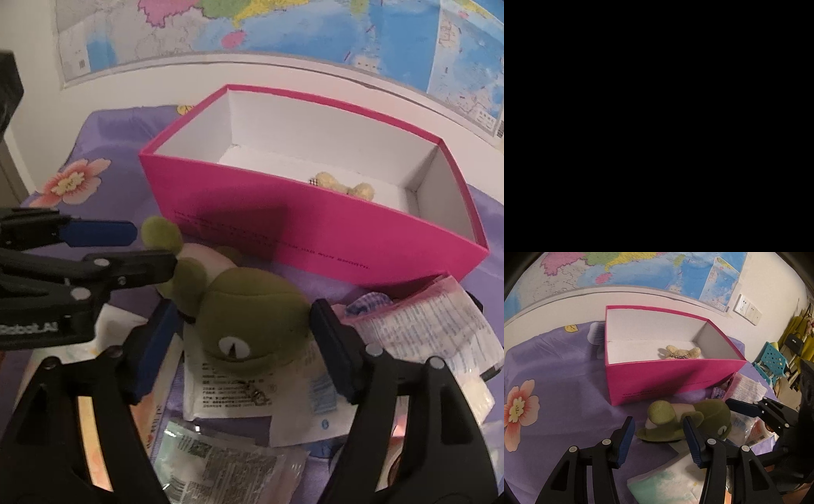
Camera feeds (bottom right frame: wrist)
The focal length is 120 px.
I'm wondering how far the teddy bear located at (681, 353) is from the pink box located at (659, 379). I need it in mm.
They're about 121 millimetres apart.

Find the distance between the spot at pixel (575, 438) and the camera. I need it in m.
Close to 0.13 metres.

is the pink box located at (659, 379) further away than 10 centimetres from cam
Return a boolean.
True

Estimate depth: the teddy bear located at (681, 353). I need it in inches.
I'd estimate 10 inches.

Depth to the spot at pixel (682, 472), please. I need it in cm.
Roughly 9 centimetres.

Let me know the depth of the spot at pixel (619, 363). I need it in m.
Depth: 0.11 metres.

